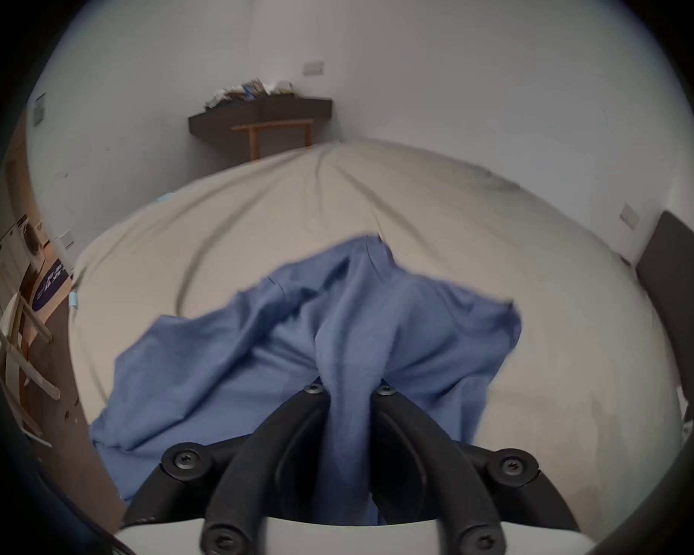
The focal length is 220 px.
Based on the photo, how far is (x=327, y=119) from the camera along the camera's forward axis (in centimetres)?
122.3

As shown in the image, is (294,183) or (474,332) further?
(294,183)

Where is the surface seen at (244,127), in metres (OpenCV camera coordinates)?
(-0.485, -0.708, 0.784)

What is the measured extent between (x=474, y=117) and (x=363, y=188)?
96.1cm

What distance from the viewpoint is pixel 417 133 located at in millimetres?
1011

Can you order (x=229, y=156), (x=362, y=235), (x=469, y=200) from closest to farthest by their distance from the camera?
(x=362, y=235) → (x=469, y=200) → (x=229, y=156)

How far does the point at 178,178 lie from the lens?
1256mm

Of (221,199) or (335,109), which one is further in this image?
(335,109)

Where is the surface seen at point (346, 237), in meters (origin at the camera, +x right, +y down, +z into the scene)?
(-0.001, -0.057, 0.301)

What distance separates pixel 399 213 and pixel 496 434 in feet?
1.159

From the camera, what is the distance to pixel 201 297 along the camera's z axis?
0.204 metres

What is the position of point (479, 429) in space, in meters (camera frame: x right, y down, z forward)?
(0.108, 0.124, 0.125)

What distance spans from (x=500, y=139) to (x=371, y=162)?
80.6 centimetres

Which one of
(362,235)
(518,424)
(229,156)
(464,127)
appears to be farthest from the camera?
(229,156)

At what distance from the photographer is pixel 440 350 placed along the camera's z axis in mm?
157

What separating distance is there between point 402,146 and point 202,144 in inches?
60.51

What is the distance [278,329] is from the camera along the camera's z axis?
164 mm

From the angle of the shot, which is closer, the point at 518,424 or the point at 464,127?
the point at 518,424

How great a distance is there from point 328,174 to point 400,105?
3.037 ft

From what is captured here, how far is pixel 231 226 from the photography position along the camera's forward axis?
30.9 cm

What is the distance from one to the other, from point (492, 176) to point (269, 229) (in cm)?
109.9

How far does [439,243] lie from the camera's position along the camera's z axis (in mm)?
311

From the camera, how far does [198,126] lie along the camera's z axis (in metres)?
1.050
